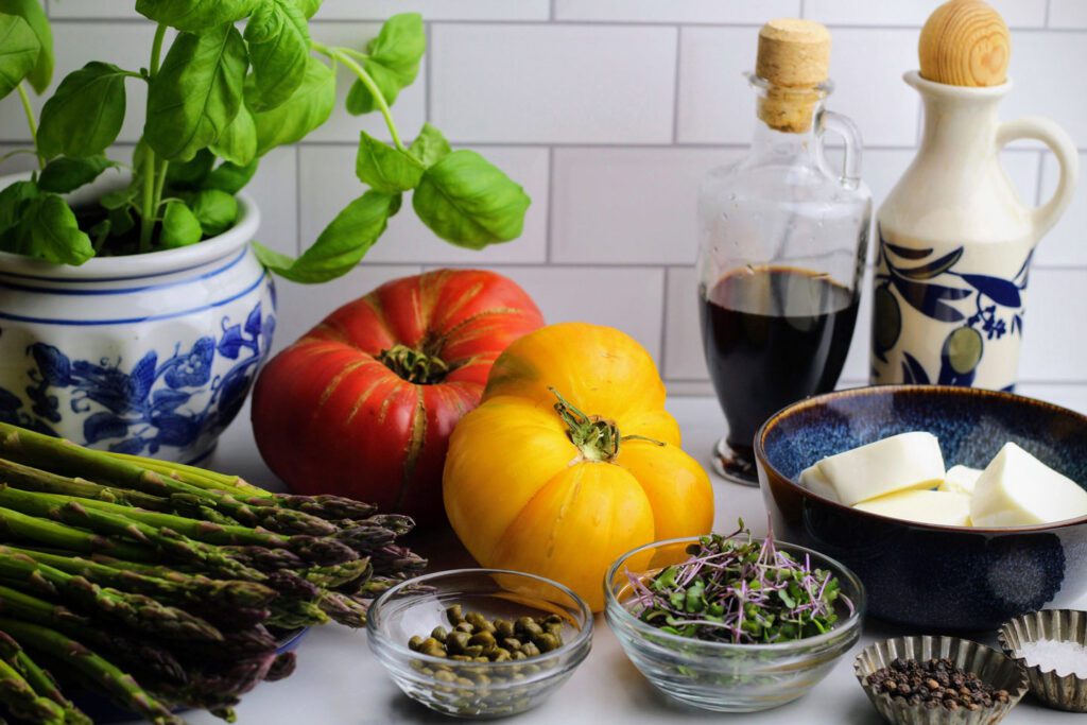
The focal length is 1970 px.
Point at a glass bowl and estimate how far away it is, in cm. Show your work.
Position in the image: (722, 659)
Opposite edges: (608, 624), (848, 650)
Apparent size = √((848 - 608)² + (650 - 624)²) = 241 px
Real size ≈ 8.2 cm
Depth = focal length × real size / apparent size = 1970 × 8.2 / 241 = 67.0 cm
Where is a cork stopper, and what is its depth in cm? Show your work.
Position in the image: (791, 72)
Opposite edges: (786, 132), (797, 18)
Apparent size = √((797 - 786)² + (132 - 18)²) = 115 px
Real size ≈ 4.6 cm
Depth = focal length × real size / apparent size = 1970 × 4.6 / 115 = 78.8 cm
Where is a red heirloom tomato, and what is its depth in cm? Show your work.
Position in the image: (387, 387)
Opposite edges: (282, 479), (511, 280)
Apparent size = √((511 - 282)² + (479 - 280)²) = 303 px
Real size ≈ 12.2 cm
Depth = focal length × real size / apparent size = 1970 × 12.2 / 303 = 79.3 cm
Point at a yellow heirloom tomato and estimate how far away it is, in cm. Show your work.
Position in the image: (571, 460)
Opposite edges: (534, 573), (617, 329)
Apparent size = √((617 - 534)² + (573 - 329)²) = 258 px
Real size ≈ 9.7 cm
Depth = focal length × real size / apparent size = 1970 × 9.7 / 258 = 74.1 cm
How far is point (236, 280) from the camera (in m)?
0.797
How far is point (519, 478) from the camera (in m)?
0.725
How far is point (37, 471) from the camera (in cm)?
71.7
